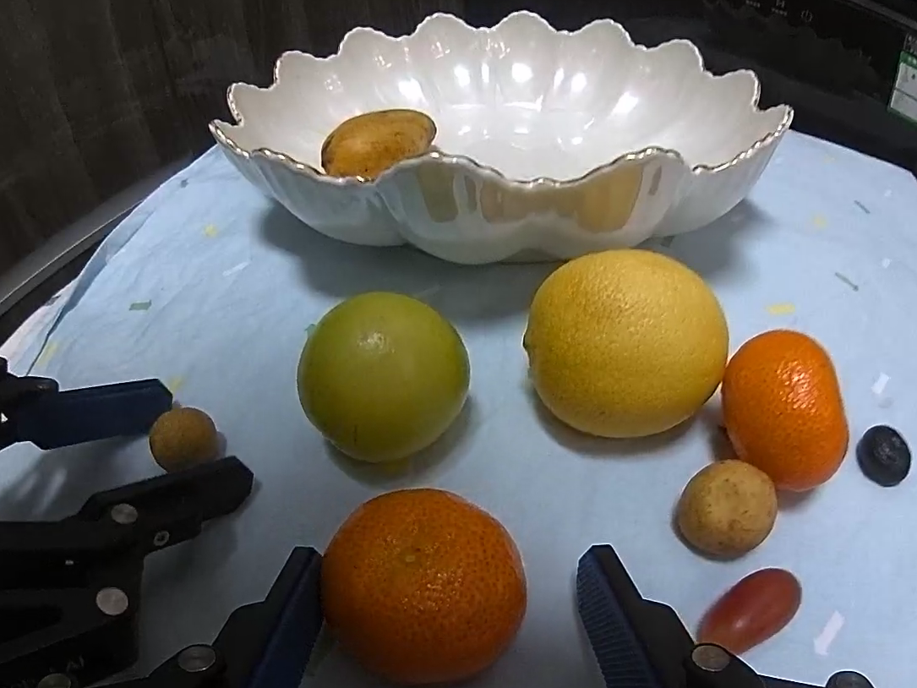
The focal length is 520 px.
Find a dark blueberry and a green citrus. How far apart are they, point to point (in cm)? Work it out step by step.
Dark blueberry: at (884, 456), depth ~ 12.7 cm
Green citrus: at (383, 376), depth ~ 12.6 cm
Offset in the image plane ~ 16.1 cm
Depth offset = 12.7 - 12.6 = 0.1 cm
Distance = sqrt(offset in the image plane**2 + depth offset**2) = sqrt(16.1**2 + 0.1**2) = 16.1 cm
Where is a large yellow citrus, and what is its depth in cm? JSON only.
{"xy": [626, 342], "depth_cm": 12.2}
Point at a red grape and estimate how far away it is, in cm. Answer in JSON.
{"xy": [753, 608], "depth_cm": 10.3}
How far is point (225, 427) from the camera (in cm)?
16.5
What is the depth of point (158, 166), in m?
0.451
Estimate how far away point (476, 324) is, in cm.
18.7
